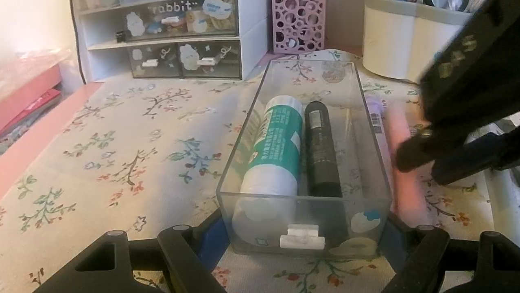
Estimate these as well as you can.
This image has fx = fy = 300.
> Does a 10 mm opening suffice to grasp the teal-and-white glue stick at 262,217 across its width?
No
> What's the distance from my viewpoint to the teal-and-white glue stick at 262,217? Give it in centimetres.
In camera coordinates, the teal-and-white glue stick at 262,217 has a depth of 12.5 cm.
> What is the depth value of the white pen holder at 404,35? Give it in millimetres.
The estimated depth of the white pen holder at 404,35 from the camera is 285 mm.
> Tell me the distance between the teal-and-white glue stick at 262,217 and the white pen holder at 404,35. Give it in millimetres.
The distance separating the teal-and-white glue stick at 262,217 and the white pen holder at 404,35 is roughly 245 mm.
